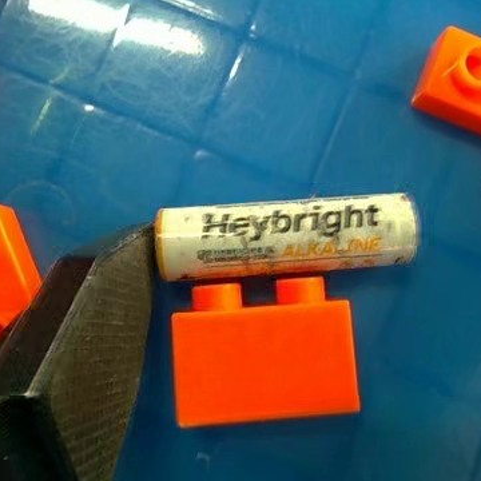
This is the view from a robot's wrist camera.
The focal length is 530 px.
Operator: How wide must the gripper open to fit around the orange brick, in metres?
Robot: around 0.019 metres
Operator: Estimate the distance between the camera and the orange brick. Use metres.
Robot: around 0.090 metres
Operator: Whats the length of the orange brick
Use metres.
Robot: around 0.031 metres
